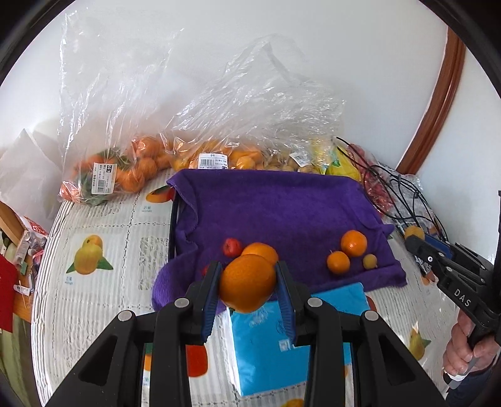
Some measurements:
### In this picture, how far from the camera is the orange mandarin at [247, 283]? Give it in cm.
Depth: 9.5 centimeters.

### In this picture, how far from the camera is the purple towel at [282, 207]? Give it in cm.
Depth: 31.7 centimeters.

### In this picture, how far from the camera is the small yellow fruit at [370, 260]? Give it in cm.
Depth: 25.2 centimeters.

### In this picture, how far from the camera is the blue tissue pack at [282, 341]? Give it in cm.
Depth: 13.7 centimeters.

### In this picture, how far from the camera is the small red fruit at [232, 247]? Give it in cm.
Depth: 23.2 centimeters.

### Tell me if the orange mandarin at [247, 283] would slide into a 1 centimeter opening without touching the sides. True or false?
false

